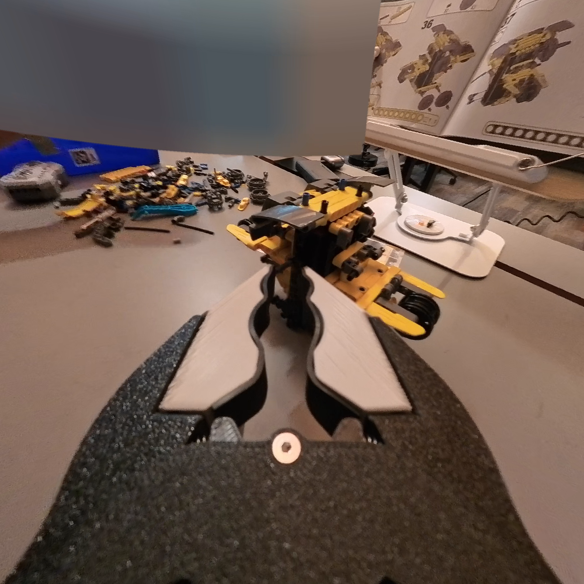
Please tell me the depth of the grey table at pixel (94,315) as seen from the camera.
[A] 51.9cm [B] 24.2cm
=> B
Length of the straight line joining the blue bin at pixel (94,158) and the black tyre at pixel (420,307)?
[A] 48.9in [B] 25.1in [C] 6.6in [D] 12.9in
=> B
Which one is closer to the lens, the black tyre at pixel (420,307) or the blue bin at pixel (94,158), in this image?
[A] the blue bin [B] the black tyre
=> B
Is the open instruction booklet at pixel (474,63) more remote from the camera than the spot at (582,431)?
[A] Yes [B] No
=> A
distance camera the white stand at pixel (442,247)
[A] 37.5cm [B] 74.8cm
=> A
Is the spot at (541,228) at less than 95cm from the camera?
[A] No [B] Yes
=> A
